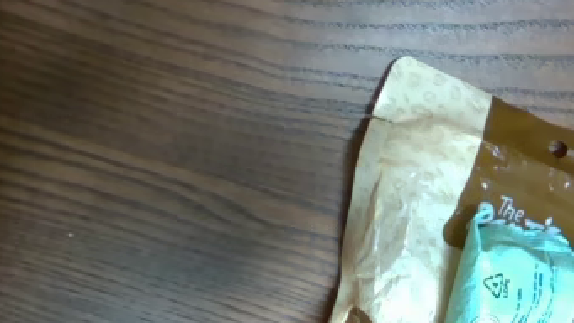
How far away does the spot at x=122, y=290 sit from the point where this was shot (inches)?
9.5
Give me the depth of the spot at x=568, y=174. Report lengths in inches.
8.7
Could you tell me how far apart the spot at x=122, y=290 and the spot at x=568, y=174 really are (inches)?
7.7
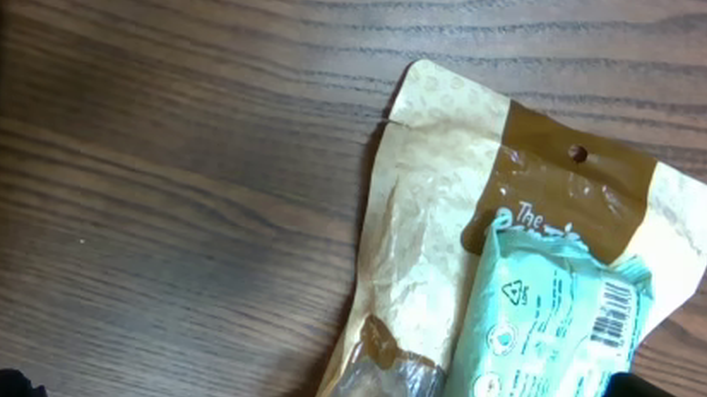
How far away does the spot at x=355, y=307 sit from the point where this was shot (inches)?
9.2
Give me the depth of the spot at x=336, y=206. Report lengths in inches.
9.2
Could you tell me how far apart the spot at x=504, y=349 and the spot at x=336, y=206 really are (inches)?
3.4
